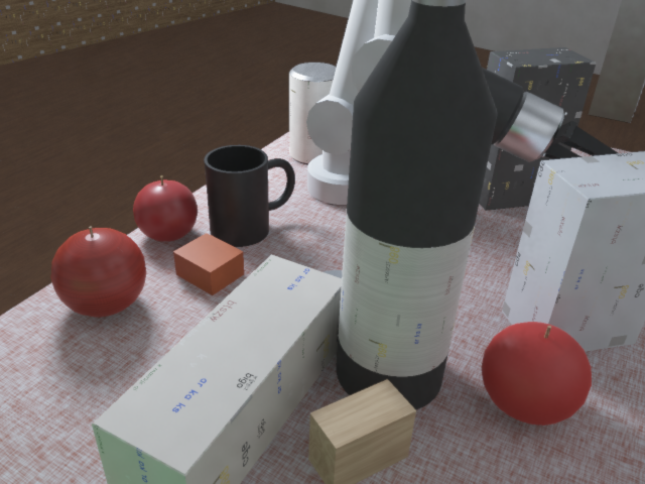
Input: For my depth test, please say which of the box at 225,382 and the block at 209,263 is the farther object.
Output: Probably the block.
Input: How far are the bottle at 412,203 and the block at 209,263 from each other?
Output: ~26.9cm
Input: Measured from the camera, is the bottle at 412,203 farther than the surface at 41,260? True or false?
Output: False
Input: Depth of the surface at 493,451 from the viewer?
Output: Somewhere near 45.0cm.
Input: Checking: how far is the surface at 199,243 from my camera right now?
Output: I'd estimate 60.9cm.
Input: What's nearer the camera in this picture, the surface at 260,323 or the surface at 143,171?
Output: The closer one is the surface at 260,323.
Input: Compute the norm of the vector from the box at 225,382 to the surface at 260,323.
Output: That's roughly 6.3cm.
